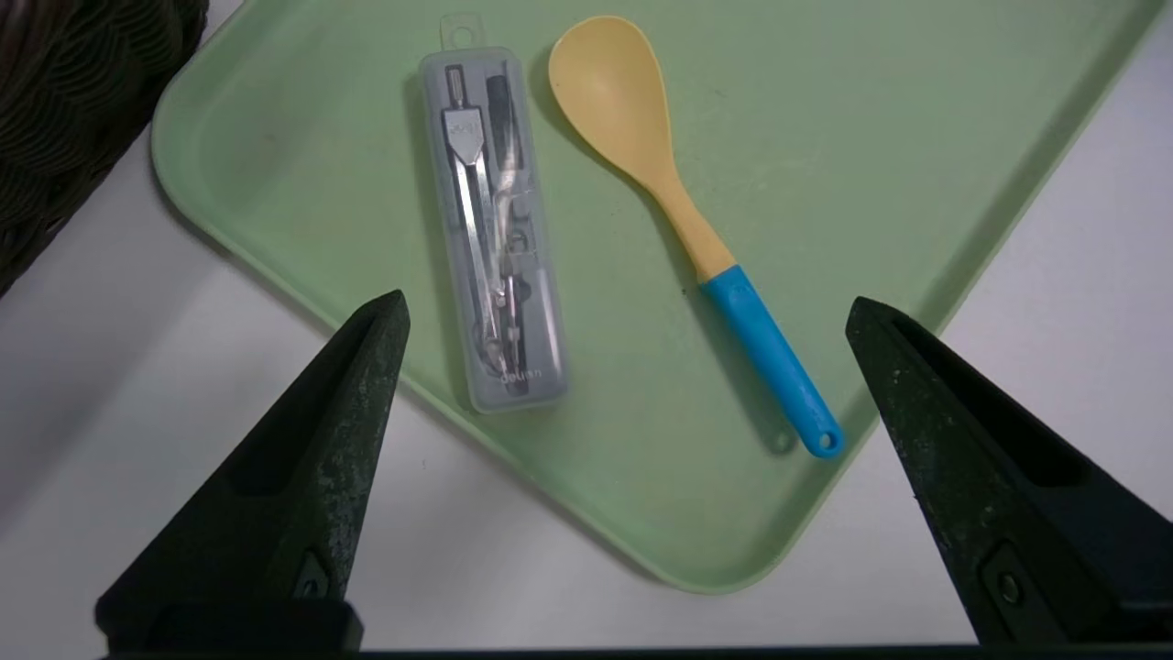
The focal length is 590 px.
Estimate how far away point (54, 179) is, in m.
0.177
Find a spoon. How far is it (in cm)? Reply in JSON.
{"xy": [605, 67], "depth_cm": 21.6}
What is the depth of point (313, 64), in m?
0.211
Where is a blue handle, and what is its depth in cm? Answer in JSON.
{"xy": [730, 291], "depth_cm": 21.1}
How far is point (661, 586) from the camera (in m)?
0.220
